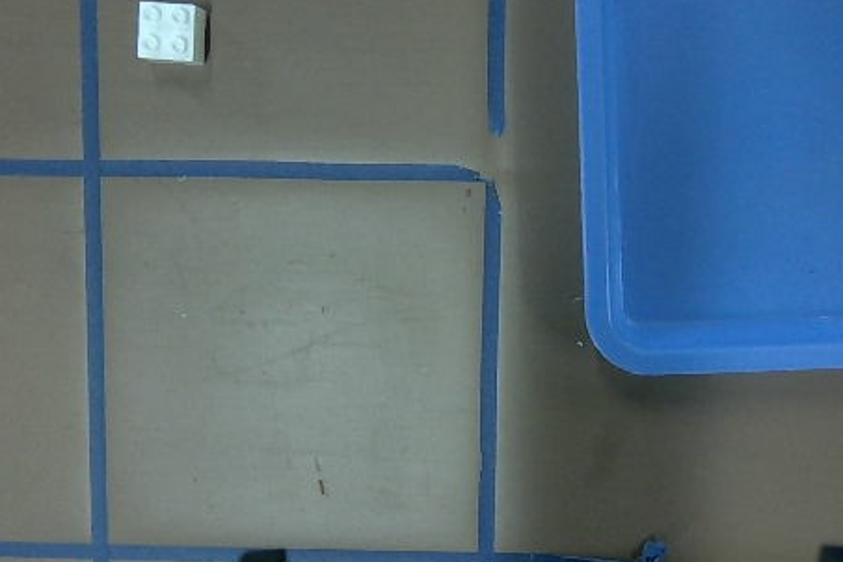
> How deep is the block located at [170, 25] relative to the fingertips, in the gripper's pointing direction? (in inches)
13.8 in
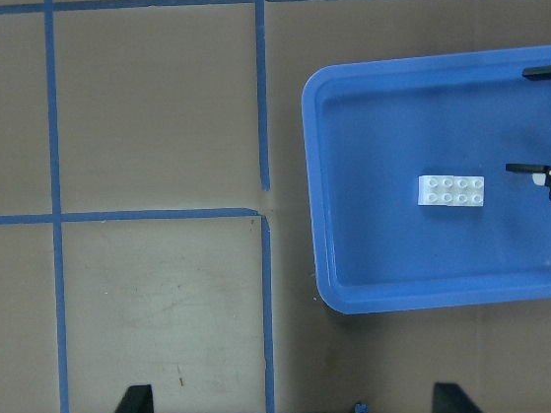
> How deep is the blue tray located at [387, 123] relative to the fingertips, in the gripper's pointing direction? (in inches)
14.4 in
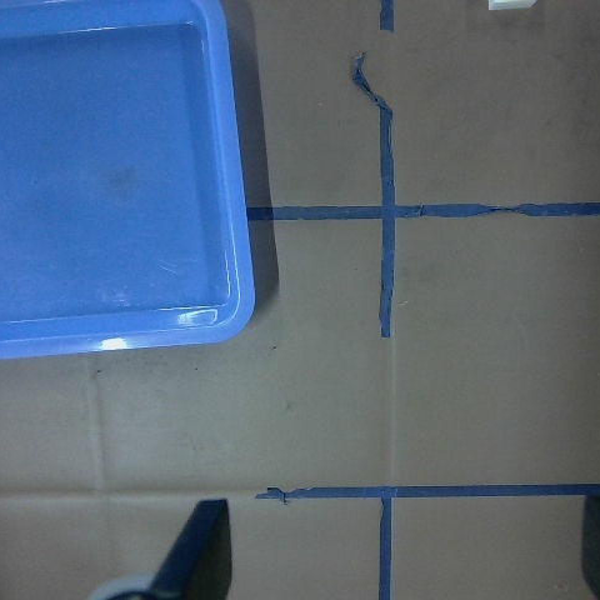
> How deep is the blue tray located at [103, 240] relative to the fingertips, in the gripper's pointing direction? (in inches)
12.2 in
